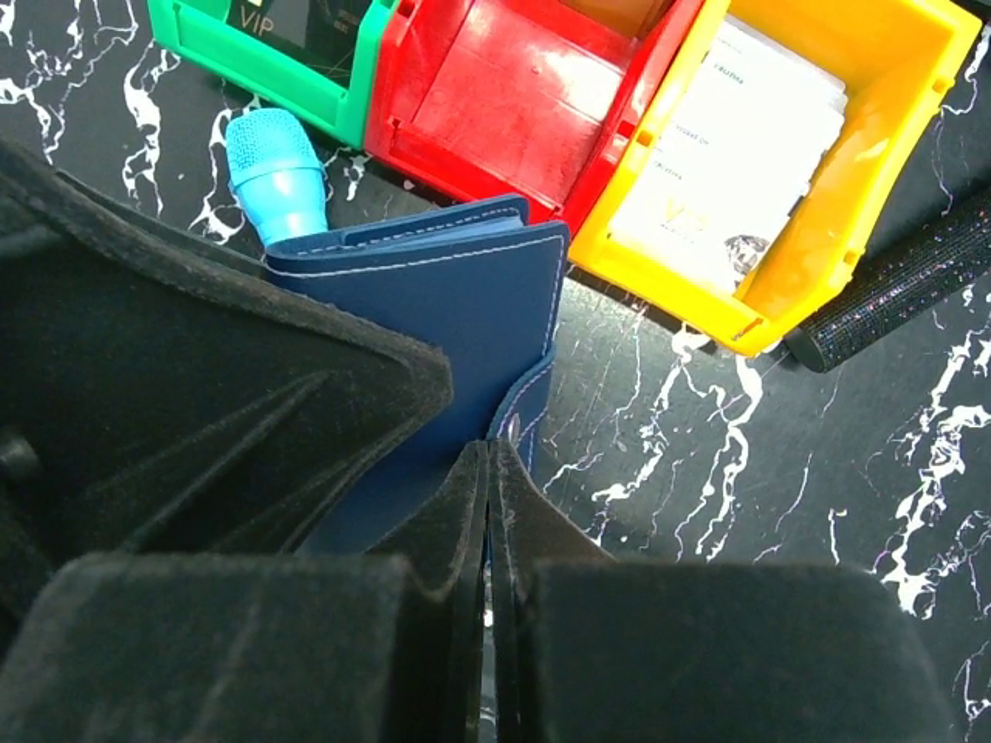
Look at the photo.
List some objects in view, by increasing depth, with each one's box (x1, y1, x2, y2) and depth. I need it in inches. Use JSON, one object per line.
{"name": "green plastic bin", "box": [149, 0, 399, 149], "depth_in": 11.9}
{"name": "blue toy microphone", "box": [226, 108, 328, 248], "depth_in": 12.1}
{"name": "yellow plastic bin", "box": [570, 0, 980, 356], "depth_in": 12.2}
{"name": "black cylinder", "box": [787, 189, 991, 372], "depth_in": 12.9}
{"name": "white card", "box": [610, 19, 847, 293], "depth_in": 13.2}
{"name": "red plastic bin", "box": [365, 0, 703, 232], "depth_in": 13.7}

